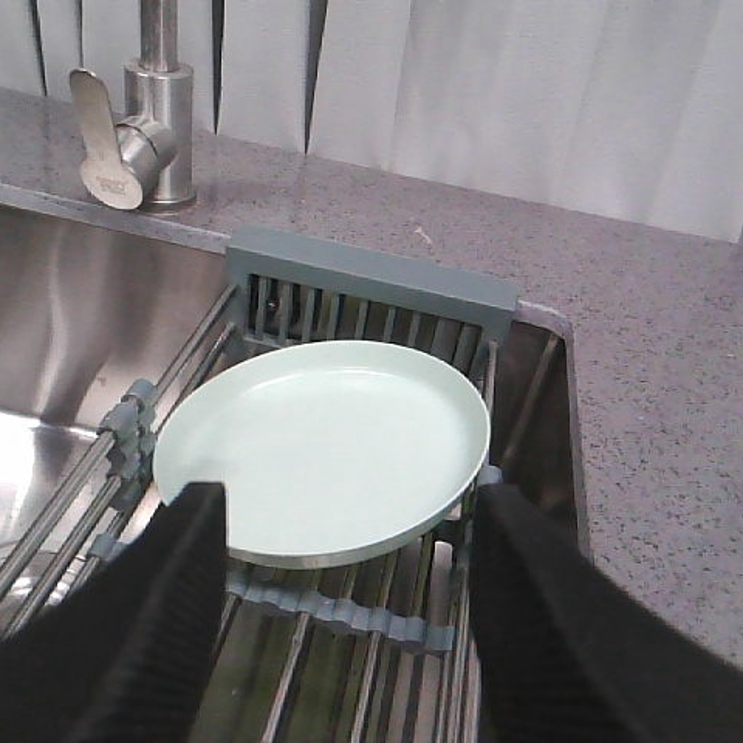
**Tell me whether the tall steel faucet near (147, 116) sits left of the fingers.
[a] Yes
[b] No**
a

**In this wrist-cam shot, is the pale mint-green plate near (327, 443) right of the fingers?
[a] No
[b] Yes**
a

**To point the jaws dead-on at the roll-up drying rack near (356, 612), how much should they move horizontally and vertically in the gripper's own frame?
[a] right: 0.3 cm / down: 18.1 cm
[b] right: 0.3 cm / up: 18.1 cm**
a

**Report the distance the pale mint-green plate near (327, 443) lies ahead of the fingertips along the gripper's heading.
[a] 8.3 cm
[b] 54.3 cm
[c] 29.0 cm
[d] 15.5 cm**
c

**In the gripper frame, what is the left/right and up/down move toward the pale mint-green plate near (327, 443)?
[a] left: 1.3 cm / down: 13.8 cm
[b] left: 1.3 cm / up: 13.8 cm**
a

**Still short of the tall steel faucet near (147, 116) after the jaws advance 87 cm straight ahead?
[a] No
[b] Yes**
a

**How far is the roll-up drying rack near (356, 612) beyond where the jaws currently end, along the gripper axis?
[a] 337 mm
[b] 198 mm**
b

